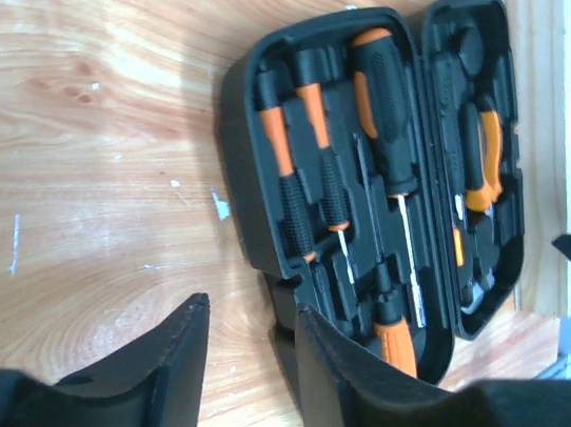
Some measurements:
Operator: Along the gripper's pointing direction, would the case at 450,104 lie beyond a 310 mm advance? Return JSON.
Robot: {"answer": false}
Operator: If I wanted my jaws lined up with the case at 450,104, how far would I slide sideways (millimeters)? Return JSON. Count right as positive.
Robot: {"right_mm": 141}
